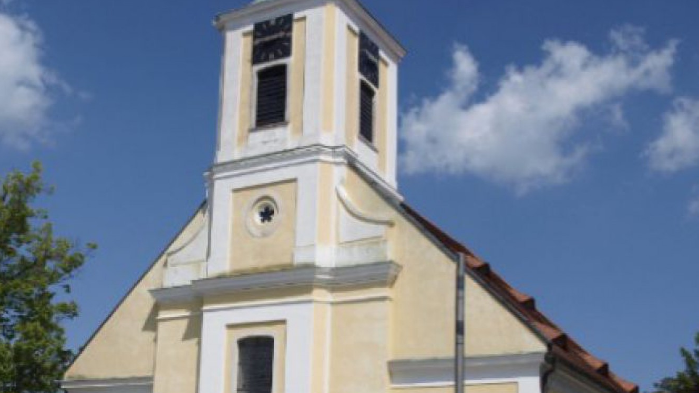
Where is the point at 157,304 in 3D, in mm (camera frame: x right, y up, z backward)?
(-5161, -2903, -27724)

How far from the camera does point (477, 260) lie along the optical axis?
28.2 metres

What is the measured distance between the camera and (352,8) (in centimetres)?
2757

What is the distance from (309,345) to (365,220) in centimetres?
333

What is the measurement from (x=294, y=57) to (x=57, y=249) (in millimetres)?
11134

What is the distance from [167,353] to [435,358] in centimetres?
766

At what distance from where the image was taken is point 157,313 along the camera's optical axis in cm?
2786

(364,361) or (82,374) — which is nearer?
(364,361)

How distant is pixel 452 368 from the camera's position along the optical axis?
23.1 m

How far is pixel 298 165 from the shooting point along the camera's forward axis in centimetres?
2611

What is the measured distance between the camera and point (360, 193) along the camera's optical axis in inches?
1023

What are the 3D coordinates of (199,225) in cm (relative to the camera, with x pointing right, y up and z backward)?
(-410, -79, -2820)

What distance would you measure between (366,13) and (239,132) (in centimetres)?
469

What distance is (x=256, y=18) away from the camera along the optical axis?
2807 centimetres

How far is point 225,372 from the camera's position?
998 inches

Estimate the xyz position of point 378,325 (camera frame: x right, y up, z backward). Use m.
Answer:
(0.67, -2.99, -24.09)

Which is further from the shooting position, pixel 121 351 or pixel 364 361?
pixel 121 351

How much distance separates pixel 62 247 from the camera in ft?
108

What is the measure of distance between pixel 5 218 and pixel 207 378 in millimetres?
10464

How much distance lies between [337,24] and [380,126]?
336cm
